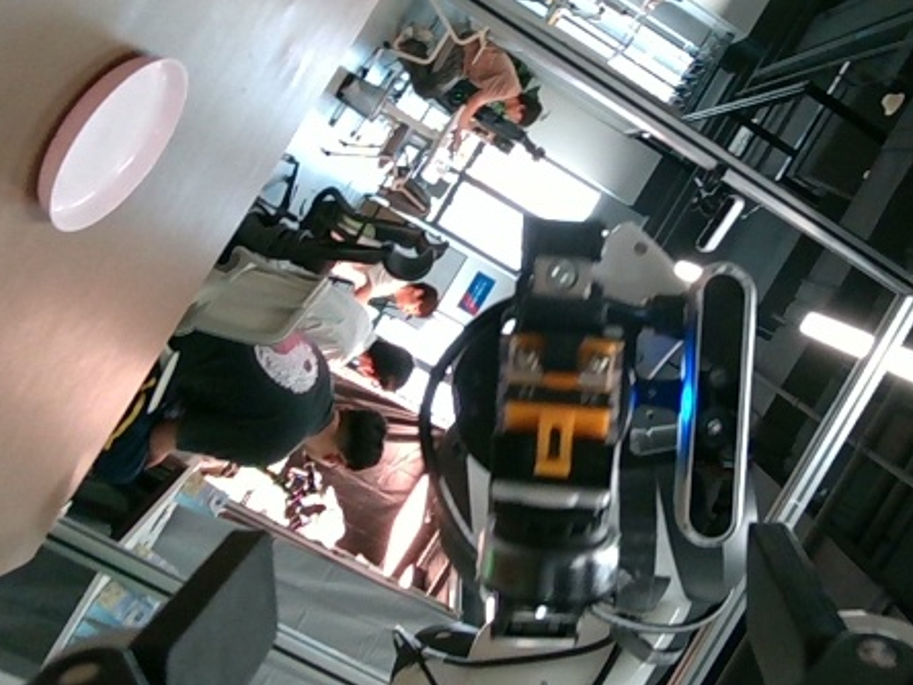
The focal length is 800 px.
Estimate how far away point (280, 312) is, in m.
2.219
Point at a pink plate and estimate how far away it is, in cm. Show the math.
Position in the image: (111, 140)
Endpoints: (45, 216), (176, 61)
Size in pixels = sqrt((176 - 45)**2 + (216 - 61)**2) = 203 px
Physical size ~ 18.7 cm
Distance = focal length * physical size / size in pixels = 800 * 18.7 / 203 = 73.7 cm
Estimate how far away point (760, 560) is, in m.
0.139
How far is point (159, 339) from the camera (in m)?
1.372
